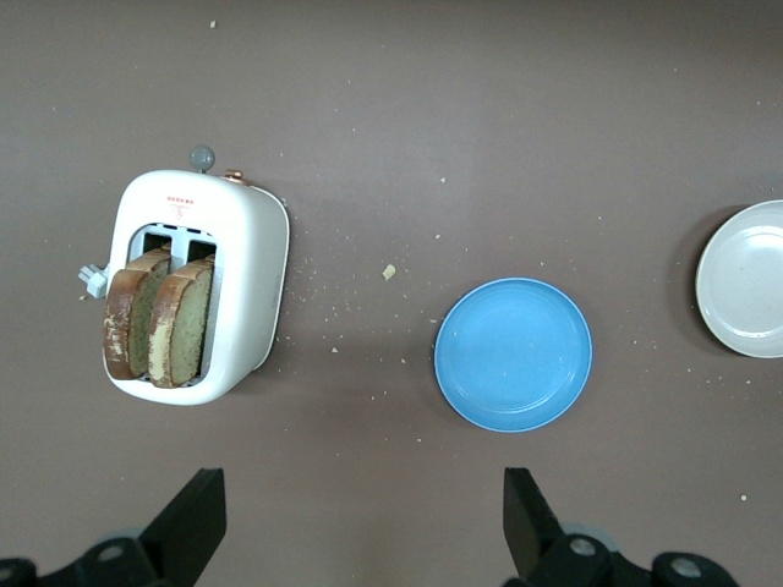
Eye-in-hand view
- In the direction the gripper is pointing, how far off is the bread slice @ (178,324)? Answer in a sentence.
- Moving straight along its axis, the tool tip reaches the level of the bread slice @ (178,324) after 22.5 cm.
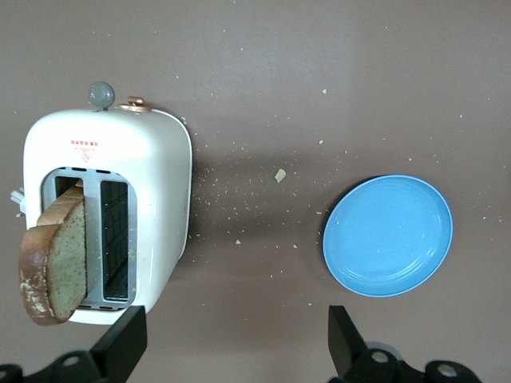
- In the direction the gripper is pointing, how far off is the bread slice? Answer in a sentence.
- Moving straight along its axis, the tool tip reaches the level of the bread slice after 8.2 cm.
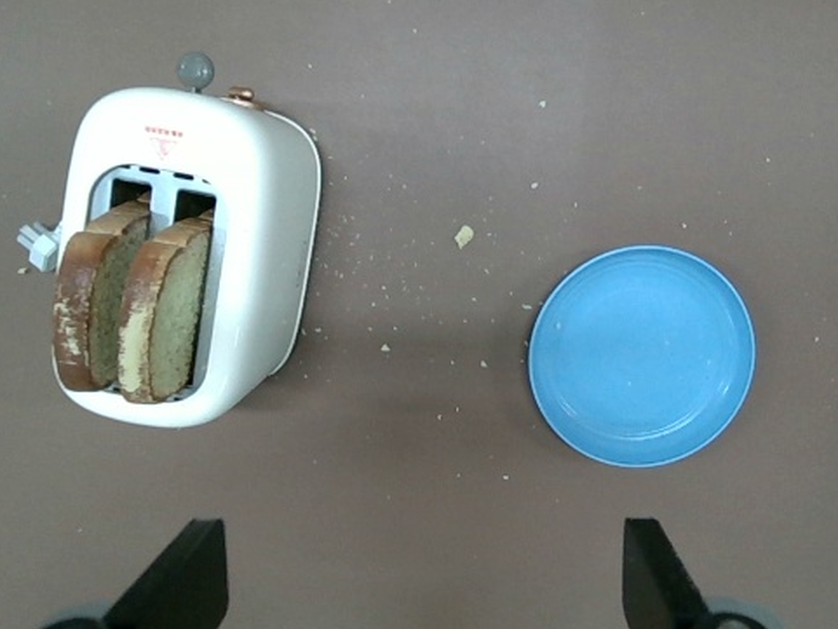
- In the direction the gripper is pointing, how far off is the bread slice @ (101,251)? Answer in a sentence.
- Moving straight along its axis, the tool tip reaches the level of the bread slice @ (101,251) after 22.2 cm.
